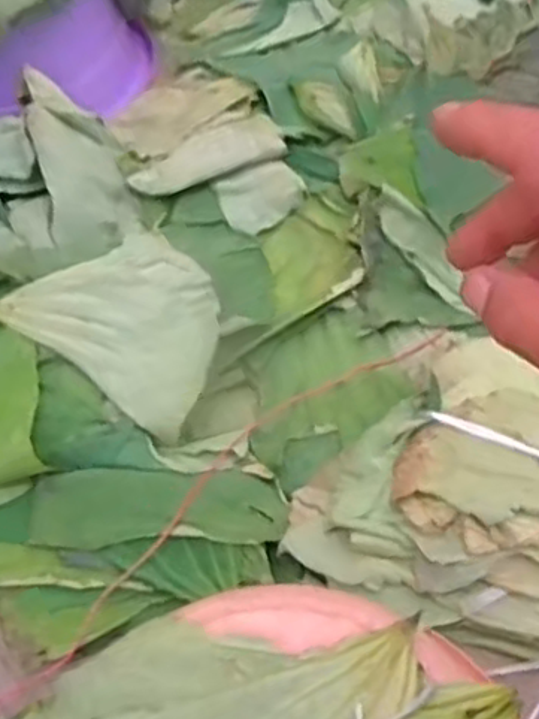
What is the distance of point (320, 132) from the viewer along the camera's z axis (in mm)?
1311

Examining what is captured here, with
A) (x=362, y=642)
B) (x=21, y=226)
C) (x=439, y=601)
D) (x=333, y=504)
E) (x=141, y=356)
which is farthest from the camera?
(x=21, y=226)

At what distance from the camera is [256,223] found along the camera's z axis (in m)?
1.210

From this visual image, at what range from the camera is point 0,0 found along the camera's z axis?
1308 mm

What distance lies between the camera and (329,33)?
1.565 m

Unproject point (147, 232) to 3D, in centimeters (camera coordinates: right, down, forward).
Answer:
(-15.0, -15.2, 116.8)

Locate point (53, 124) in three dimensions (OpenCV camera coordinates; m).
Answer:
(-0.269, -0.288, 1.218)

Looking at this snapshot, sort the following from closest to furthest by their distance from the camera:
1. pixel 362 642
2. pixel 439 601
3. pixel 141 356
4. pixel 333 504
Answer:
pixel 362 642, pixel 439 601, pixel 333 504, pixel 141 356

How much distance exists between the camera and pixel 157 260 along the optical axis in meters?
1.120

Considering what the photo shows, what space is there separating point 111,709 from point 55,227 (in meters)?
0.671

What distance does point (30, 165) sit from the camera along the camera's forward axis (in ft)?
4.042

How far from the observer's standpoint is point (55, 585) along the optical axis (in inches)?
36.52

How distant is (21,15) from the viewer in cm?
133.4

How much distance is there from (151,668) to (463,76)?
95.0 cm

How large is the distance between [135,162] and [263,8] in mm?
507

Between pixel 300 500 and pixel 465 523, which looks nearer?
pixel 465 523

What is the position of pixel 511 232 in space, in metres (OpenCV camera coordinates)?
(0.082, -0.042, 0.301)

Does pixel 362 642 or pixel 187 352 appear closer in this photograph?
pixel 362 642

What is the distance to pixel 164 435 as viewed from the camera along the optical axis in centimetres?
102.5

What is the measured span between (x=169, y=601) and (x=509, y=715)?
39.5cm

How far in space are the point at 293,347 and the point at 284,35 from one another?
27.53 inches

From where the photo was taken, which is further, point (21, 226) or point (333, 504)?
point (21, 226)

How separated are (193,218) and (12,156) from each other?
24.9 cm
